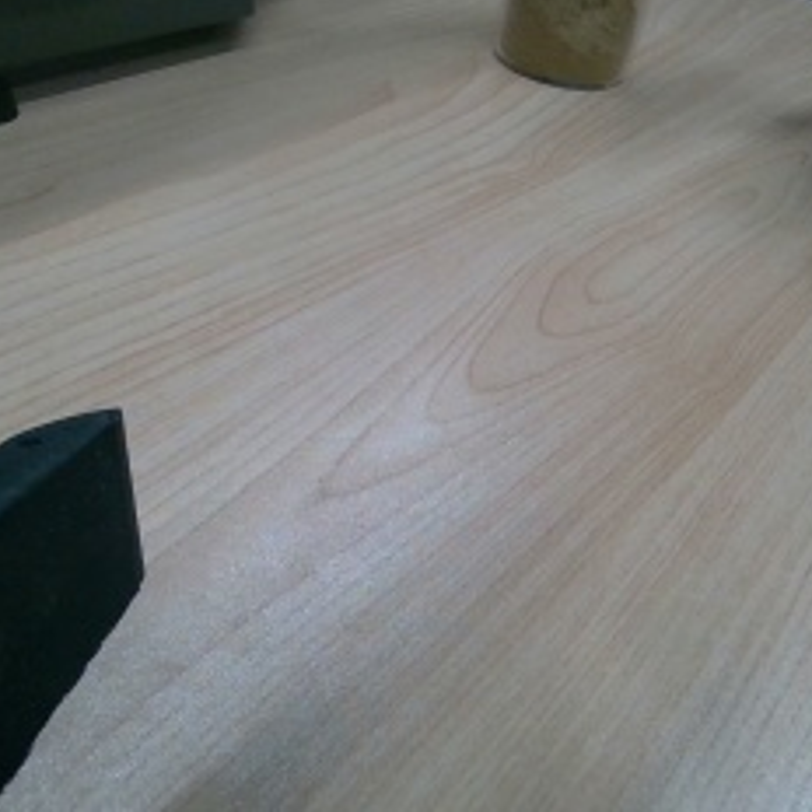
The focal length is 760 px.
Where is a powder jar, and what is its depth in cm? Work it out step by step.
Position in the image: (572, 26)
Endpoints: (502, 31), (635, 31)
Apparent span = 635 - 502 = 133 px
Actual span ≈ 7.5 cm
Distance from the camera = focal length × actual span / apparent span = 760 × 7.5 / 133 = 42.9 cm
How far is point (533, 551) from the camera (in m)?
0.210
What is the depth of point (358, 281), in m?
0.284
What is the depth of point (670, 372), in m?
0.273
